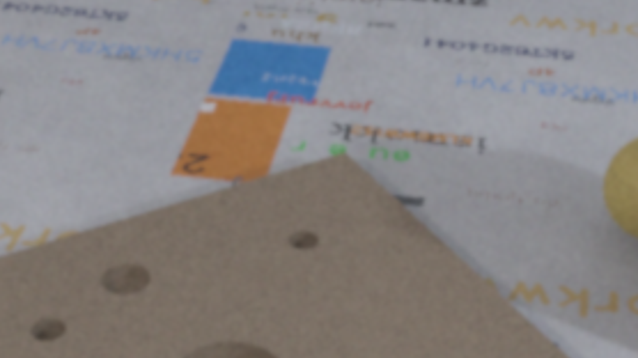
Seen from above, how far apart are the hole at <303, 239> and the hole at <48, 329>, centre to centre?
around 4.1 in
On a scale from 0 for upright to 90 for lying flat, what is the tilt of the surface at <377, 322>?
around 90°
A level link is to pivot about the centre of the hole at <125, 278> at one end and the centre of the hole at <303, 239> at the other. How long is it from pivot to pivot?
around 2.8 in
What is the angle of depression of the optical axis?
around 33°
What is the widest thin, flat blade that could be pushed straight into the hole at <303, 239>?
around 0.5 in
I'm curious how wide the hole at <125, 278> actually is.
around 0.7 in
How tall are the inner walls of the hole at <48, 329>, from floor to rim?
around 0.3 in
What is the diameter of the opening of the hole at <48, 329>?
around 0.5 in
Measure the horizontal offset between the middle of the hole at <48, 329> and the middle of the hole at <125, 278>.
around 1.5 in
